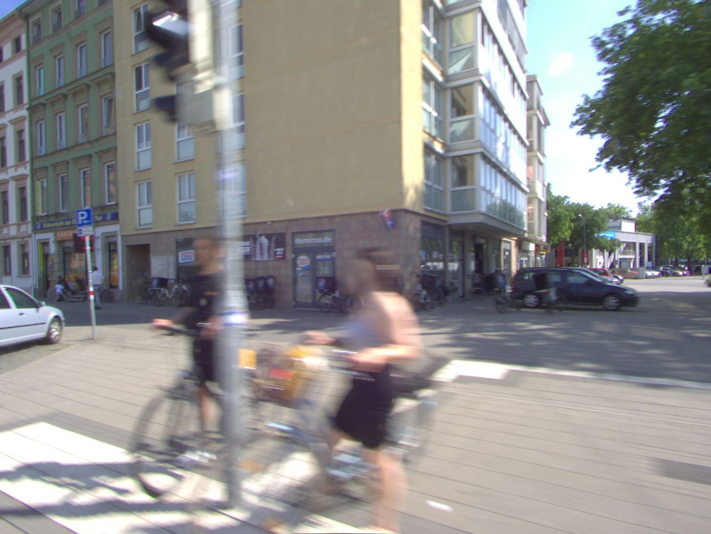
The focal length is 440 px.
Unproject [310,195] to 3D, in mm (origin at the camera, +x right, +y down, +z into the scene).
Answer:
(-1645, -2489, 15885)

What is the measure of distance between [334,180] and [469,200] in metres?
5.82

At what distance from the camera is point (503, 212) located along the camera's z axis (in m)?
21.0

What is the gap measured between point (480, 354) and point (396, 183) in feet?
25.3

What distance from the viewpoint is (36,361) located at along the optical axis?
7.56 m

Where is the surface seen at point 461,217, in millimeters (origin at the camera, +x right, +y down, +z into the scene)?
(4256, -1908, 17806)

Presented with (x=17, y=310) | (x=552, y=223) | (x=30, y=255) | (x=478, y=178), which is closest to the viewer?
(x=17, y=310)

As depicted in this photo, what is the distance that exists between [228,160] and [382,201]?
11.9 metres

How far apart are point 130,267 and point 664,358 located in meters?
22.0

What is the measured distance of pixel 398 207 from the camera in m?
14.2

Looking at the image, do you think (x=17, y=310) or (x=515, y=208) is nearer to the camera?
(x=17, y=310)

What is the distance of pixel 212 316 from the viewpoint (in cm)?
329

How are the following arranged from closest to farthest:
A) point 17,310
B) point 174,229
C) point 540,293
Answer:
point 17,310, point 540,293, point 174,229

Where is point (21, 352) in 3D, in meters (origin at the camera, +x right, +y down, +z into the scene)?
(-6.82, 1.68, 8.60)

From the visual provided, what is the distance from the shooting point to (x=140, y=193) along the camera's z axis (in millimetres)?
21212

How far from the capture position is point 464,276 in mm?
20509

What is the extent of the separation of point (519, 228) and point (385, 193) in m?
12.7

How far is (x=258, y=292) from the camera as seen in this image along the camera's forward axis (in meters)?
16.1

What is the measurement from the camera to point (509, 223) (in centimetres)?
2231

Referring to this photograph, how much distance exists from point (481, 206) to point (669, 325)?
8156mm

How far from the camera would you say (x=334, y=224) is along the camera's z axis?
15487 mm

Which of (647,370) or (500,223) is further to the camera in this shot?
(500,223)

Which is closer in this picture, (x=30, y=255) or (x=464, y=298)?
(x=464, y=298)
